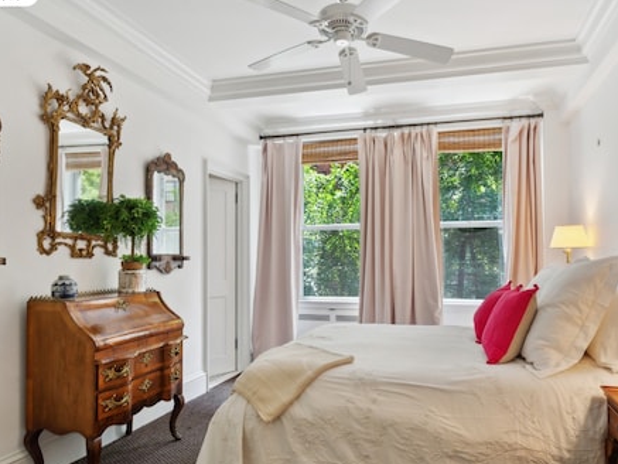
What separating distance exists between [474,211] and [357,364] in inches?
117

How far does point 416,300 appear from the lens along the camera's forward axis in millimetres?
4303

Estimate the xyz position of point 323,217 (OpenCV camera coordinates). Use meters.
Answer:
(0.18, -0.16, 5.08)

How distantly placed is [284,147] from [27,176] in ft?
9.11

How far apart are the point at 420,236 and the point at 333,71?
1.78 meters

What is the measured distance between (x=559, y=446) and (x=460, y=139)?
334 cm

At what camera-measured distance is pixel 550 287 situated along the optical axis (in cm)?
210

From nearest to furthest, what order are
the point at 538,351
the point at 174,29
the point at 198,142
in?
the point at 538,351
the point at 174,29
the point at 198,142

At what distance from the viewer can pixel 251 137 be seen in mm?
4938

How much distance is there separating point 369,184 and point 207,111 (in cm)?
171

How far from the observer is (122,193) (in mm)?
3186

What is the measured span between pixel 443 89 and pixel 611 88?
50.5 inches

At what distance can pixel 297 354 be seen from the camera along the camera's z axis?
2222mm

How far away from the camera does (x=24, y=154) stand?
2525 mm

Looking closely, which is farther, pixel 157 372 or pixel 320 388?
pixel 157 372

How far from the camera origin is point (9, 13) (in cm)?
247

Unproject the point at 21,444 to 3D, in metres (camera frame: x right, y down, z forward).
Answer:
(-1.50, 1.13, 2.40)

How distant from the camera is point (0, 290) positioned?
236 centimetres

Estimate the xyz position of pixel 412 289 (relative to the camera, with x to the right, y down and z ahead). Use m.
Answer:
(1.03, 0.57, 4.33)

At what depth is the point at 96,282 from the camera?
2941 mm

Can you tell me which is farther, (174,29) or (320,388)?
(174,29)

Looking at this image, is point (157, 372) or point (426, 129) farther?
point (426, 129)

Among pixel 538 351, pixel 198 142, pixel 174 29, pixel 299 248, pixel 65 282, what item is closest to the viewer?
pixel 538 351
